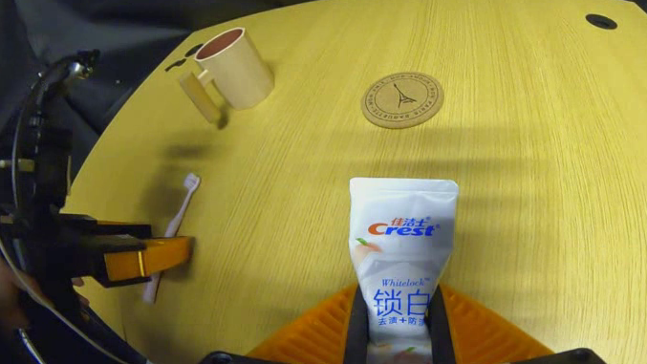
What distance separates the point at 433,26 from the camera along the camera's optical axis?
1.292 ft

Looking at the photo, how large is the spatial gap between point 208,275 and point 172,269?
0.061 metres

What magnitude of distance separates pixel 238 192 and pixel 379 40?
31.7cm

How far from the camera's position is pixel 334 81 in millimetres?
388

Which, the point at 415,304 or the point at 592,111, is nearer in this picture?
the point at 415,304

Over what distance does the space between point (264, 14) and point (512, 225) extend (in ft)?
2.255

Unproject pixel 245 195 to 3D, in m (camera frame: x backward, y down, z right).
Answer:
(-0.329, 0.017, -0.086)

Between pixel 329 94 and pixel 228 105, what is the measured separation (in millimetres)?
164

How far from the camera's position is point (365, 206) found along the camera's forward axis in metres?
0.136

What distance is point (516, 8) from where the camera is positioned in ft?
1.166

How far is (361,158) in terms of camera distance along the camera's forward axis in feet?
0.993

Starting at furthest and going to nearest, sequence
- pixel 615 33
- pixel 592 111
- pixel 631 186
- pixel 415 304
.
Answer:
pixel 615 33 > pixel 592 111 > pixel 631 186 > pixel 415 304

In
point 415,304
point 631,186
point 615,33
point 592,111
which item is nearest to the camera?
point 415,304

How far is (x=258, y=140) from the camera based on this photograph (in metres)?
0.370

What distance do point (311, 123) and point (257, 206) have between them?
125mm

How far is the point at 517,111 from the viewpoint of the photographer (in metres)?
0.262

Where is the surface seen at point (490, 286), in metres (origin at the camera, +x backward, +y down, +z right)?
(-0.191, 0.091, 0.117)

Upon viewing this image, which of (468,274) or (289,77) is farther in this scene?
(289,77)

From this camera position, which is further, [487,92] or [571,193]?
[487,92]

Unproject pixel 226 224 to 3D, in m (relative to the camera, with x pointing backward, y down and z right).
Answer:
(-0.316, 0.051, -0.104)

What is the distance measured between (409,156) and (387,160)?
0.071ft

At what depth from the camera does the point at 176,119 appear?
488 millimetres

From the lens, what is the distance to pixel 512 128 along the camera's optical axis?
0.254 m
